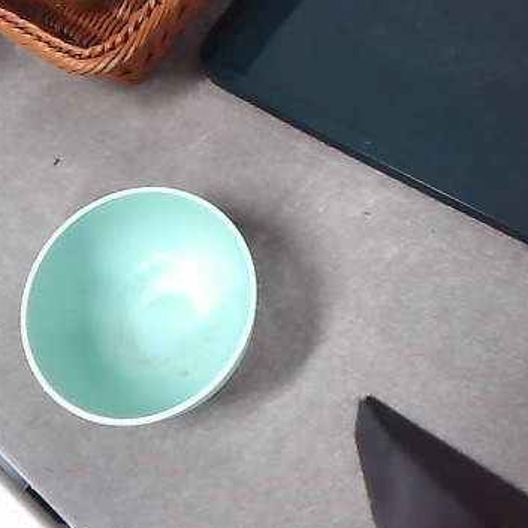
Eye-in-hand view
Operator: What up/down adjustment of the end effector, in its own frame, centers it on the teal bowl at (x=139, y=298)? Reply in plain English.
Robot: The gripper should go 8.7 centimeters down.
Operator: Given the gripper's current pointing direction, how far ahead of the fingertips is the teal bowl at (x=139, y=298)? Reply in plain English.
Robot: 24.5 centimeters from the fingertips.
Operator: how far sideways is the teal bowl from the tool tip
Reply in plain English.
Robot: 2.0 centimeters to the left.
